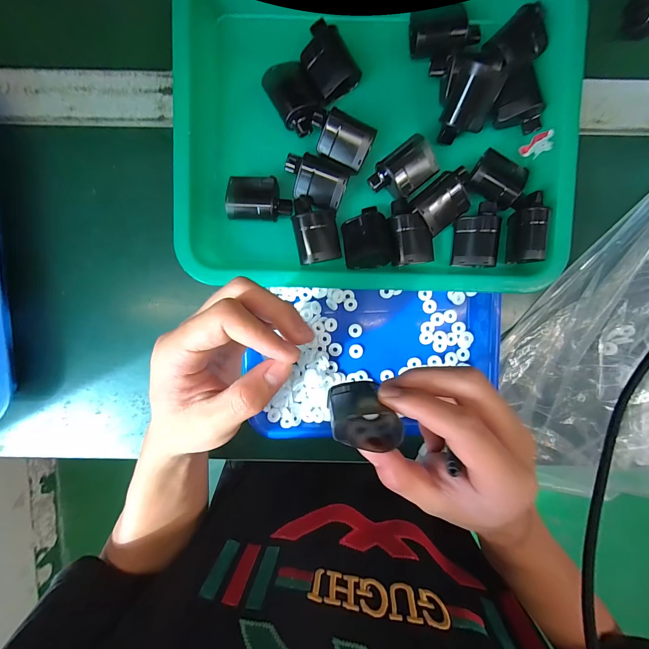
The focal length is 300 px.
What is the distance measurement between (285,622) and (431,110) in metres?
0.40

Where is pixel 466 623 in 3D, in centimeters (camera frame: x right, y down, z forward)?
(9.5, 19.9, 20.2)

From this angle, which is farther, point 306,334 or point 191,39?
point 191,39

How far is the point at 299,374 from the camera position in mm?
311

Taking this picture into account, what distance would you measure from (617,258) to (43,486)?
64.25 inches

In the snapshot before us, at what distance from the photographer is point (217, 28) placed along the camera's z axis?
265 mm

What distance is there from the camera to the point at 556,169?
0.25m

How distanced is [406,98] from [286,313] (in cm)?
24.2

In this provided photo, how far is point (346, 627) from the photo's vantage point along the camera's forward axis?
188mm

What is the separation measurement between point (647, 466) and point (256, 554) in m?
0.40

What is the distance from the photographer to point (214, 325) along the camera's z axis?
15.2 cm

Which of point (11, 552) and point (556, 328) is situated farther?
point (11, 552)

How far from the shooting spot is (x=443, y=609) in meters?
0.21

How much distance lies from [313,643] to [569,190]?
36.7cm

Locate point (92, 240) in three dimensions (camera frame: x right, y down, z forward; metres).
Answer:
(-0.242, -0.088, 0.318)

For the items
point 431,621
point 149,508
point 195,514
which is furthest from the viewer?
point 195,514

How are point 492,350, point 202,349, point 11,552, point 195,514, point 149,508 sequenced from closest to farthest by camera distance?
point 202,349
point 149,508
point 195,514
point 492,350
point 11,552

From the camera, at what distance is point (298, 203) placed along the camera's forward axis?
265mm

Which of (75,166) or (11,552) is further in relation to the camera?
(11,552)

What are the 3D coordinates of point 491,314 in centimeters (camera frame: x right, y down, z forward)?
(16.2, -0.9, 29.4)

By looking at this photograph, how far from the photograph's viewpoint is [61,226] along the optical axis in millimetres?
315

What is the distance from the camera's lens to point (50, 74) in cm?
30.5

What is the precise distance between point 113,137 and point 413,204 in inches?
12.03
